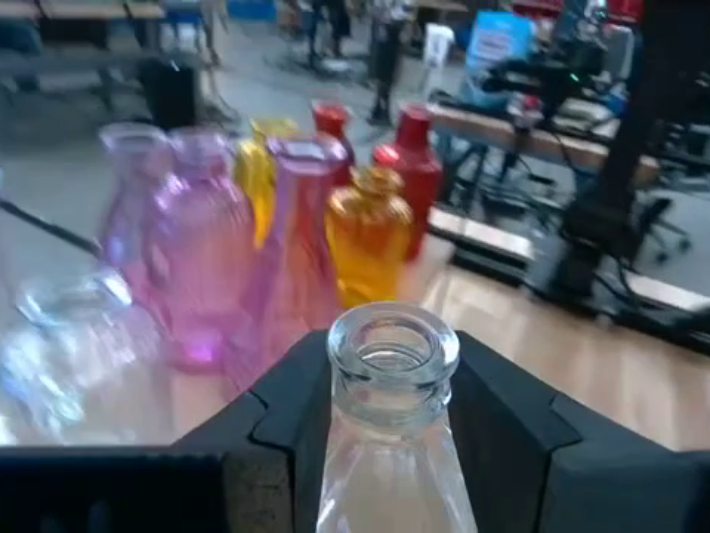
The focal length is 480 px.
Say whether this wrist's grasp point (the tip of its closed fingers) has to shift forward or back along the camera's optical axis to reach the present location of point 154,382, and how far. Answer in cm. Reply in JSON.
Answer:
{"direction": "forward", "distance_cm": 7.8}

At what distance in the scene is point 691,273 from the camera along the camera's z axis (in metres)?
2.88

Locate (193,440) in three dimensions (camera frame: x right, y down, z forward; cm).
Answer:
(-2.0, 2.2, 6.0)

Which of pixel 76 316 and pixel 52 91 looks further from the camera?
pixel 52 91

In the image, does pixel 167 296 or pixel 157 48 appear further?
pixel 157 48

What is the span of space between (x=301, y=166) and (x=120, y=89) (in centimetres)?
459.4

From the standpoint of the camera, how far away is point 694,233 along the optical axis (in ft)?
11.25

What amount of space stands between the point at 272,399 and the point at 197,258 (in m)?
0.19

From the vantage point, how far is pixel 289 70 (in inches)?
222.83

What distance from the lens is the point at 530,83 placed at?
1.66m

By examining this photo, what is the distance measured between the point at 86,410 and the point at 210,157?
0.13m

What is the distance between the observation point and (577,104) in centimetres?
197.6

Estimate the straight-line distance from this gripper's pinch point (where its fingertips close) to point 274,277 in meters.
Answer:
0.13

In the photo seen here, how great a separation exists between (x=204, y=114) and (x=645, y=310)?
13.022 feet

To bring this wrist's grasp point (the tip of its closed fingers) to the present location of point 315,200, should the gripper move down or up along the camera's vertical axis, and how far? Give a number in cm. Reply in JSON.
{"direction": "up", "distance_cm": 4.8}

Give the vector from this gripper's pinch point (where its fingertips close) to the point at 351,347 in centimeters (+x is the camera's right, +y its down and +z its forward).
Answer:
(-1.0, -0.3, -0.9)

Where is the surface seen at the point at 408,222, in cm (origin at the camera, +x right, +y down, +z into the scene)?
(3.7, -3.0, 33.2)

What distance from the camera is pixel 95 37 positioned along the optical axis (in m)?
3.27

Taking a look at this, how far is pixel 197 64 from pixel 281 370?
358.6cm

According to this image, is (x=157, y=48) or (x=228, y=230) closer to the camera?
(x=228, y=230)

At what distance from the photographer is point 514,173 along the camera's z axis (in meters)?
2.71

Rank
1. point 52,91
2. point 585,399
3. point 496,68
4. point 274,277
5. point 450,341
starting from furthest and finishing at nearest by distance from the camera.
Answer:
point 52,91
point 496,68
point 585,399
point 274,277
point 450,341

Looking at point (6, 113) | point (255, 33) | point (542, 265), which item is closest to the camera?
point (542, 265)

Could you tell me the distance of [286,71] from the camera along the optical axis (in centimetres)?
556.8

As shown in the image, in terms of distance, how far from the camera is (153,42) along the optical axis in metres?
3.44

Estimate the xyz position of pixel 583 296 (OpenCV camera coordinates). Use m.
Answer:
(0.318, 0.042, 0.668)

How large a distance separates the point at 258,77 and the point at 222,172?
17.901ft
